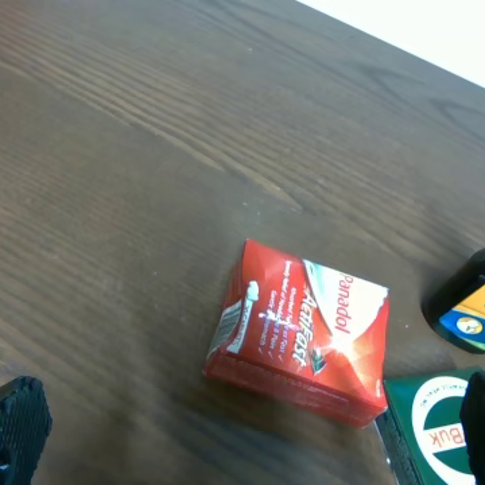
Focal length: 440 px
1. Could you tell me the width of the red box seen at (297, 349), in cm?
Looks like 8.3 cm.
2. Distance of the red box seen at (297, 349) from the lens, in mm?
Roughly 205 mm.
